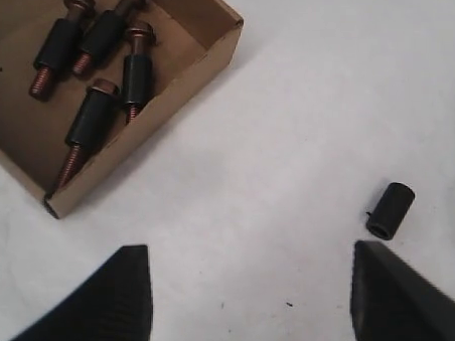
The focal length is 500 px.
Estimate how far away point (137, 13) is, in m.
0.337
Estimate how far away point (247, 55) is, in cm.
34.3
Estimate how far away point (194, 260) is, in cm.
28.9
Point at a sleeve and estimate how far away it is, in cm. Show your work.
Location: (392, 211)
Endpoints: (374, 235), (403, 184)
Size in the image = sqrt((403 - 374)^2 + (235 - 184)^2) = 59 px
Physical size ≈ 3.8 cm
Depth = focal length * physical size / size in the image = 500 * 3.8 / 59 = 32.2 cm
